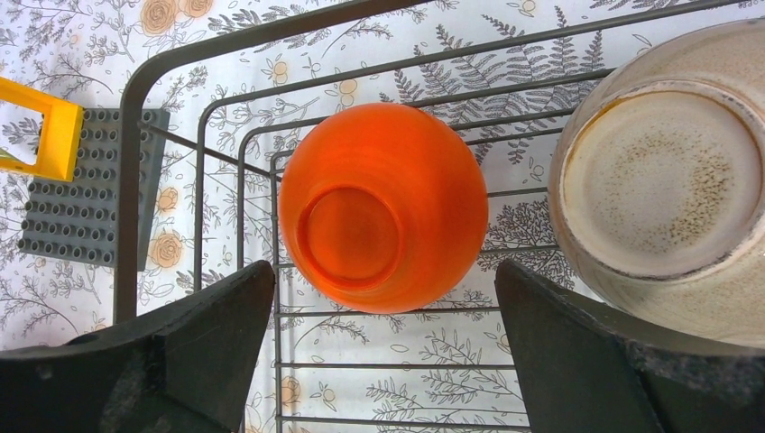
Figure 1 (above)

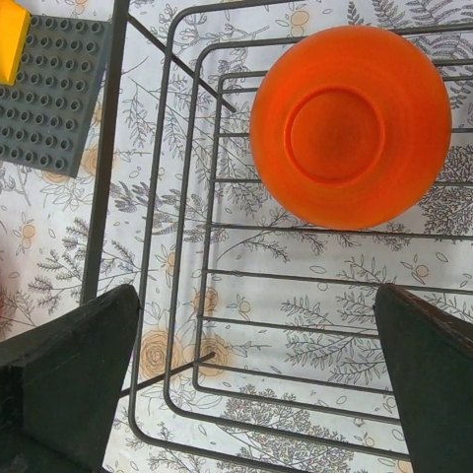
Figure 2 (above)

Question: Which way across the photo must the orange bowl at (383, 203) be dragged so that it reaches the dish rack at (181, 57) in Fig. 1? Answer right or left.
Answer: Left.

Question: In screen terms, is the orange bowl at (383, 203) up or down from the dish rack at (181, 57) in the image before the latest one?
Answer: Down.

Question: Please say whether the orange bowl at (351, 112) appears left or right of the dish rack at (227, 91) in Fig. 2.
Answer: Right.

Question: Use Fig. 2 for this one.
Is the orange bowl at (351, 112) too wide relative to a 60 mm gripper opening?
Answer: Yes.

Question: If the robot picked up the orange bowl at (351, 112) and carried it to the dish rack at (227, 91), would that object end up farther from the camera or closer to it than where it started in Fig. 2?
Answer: Farther.

